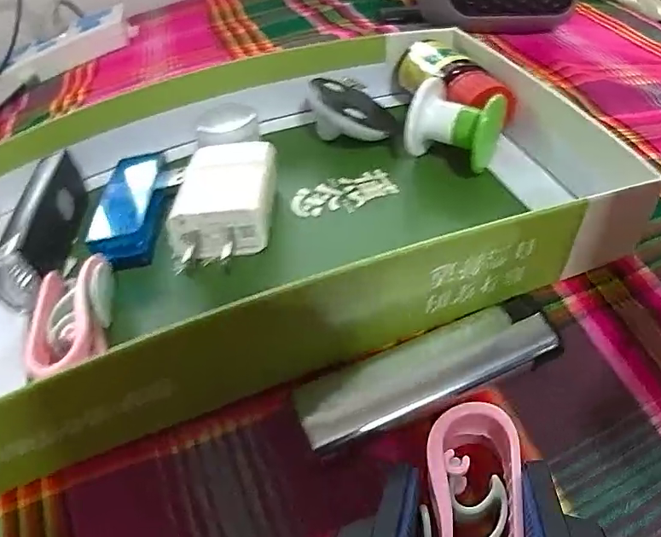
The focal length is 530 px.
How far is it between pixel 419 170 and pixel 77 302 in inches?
5.34

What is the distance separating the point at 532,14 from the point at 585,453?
0.300 meters

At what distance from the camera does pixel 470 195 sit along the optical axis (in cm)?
19.4

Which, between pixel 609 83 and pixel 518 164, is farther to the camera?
pixel 609 83

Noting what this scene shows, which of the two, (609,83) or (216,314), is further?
(609,83)

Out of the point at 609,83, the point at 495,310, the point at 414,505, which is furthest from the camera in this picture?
the point at 609,83

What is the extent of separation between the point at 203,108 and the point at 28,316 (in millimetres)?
115

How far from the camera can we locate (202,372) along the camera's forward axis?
0.409 ft

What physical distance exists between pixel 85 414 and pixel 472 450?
9.9 cm

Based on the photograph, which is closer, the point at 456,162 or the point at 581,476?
the point at 581,476

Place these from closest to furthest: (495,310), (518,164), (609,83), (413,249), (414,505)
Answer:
(414,505)
(413,249)
(495,310)
(518,164)
(609,83)

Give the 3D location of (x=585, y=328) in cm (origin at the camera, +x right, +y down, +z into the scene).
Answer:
(7.8, 1.8, 14.8)

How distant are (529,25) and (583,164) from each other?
0.193 metres

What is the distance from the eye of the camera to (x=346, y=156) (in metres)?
0.218

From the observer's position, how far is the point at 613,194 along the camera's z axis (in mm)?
138

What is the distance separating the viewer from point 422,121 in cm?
19.7

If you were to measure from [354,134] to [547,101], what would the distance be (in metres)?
0.078

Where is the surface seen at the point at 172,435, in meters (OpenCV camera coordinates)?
(-0.047, 0.045, 0.140)

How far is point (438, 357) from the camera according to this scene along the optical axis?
0.137 meters

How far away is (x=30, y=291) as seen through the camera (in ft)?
0.528

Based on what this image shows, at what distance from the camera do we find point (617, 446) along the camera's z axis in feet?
0.393

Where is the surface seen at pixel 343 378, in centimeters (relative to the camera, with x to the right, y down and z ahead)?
(0.3, 2.9, 13.6)

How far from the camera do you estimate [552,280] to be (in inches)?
6.16
